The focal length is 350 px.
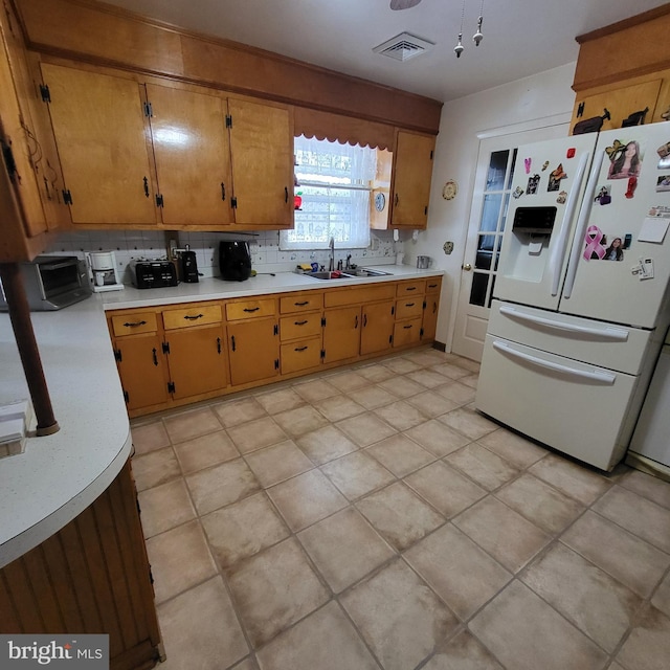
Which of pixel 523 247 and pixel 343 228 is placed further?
pixel 343 228

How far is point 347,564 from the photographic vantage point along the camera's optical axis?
1502mm

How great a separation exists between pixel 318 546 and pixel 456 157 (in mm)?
3566

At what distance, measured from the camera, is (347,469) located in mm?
2070

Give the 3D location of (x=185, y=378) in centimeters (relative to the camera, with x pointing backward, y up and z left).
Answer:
(-257, -32, 108)

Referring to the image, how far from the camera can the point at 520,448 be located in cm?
231

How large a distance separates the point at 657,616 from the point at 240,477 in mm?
1883

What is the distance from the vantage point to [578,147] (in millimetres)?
1908

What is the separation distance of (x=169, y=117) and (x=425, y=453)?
9.01 feet

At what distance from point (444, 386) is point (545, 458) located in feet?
3.37

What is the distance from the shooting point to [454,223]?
11.9ft

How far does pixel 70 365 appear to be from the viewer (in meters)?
1.25

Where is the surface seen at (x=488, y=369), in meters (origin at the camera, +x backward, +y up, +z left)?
(-2.54, -0.24, -1.10)

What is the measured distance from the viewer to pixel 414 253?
411cm

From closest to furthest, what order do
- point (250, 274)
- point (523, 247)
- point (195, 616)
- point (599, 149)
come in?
point (195, 616), point (599, 149), point (523, 247), point (250, 274)

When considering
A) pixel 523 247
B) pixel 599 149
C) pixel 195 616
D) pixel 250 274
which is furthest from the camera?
pixel 250 274

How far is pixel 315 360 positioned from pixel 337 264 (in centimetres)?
113

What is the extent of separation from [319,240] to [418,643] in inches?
123

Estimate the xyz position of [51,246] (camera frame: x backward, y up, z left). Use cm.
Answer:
(-244, 61, 196)

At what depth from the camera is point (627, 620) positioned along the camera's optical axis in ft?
4.31

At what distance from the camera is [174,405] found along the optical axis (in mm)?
2572

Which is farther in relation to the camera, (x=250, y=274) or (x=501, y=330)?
(x=250, y=274)

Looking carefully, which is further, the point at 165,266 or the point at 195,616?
the point at 165,266
